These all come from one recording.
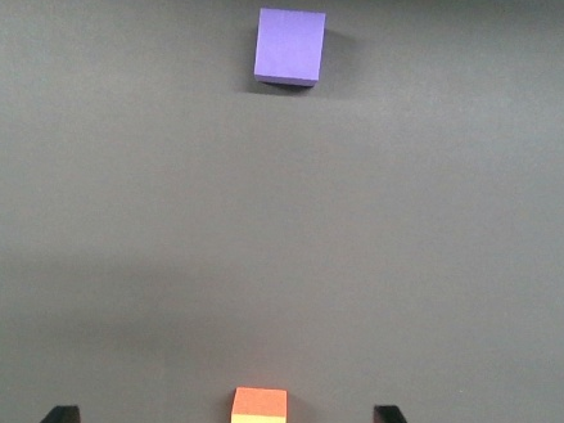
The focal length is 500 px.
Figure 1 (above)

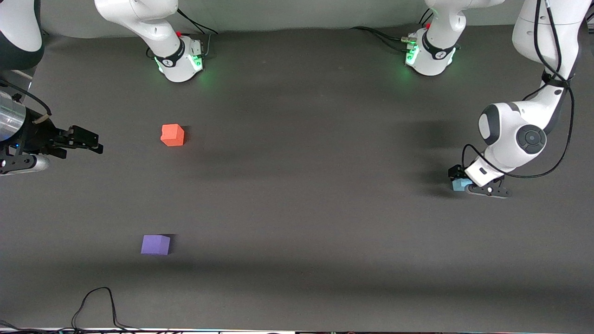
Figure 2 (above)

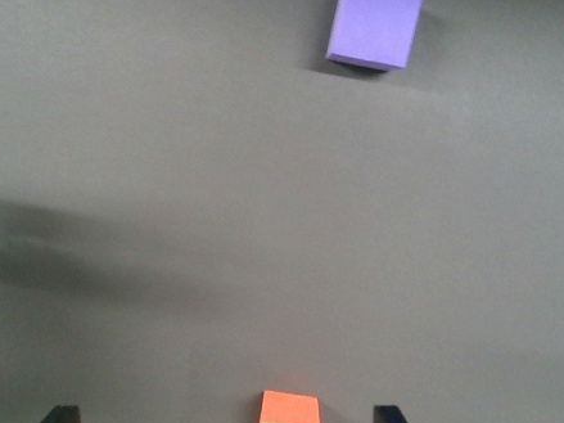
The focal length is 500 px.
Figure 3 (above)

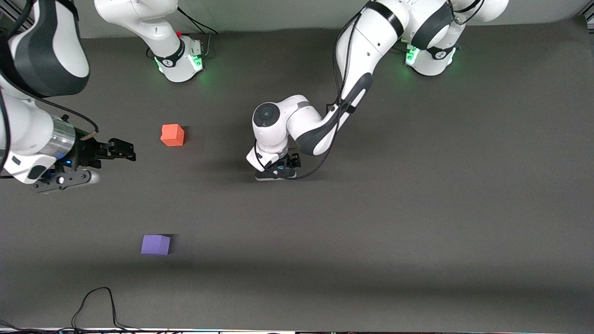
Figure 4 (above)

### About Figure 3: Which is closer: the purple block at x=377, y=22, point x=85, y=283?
the purple block at x=377, y=22

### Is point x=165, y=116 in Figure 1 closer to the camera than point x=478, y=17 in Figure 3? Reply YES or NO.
NO

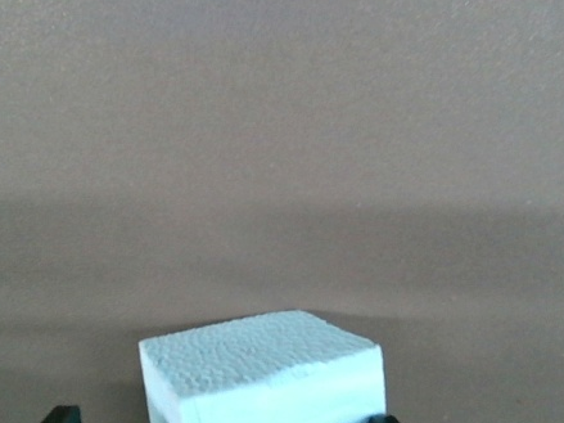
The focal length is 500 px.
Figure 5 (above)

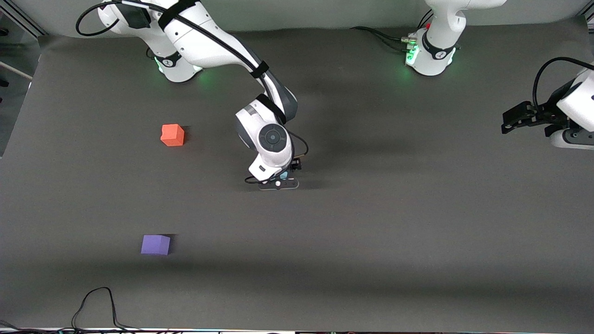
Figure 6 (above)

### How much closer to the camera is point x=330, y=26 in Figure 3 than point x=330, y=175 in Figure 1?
81mm

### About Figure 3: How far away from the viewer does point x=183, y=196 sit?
504mm

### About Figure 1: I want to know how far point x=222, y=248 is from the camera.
564mm

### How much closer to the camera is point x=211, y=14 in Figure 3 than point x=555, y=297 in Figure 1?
99mm

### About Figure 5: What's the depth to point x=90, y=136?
166mm

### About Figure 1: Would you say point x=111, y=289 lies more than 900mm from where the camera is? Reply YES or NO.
NO

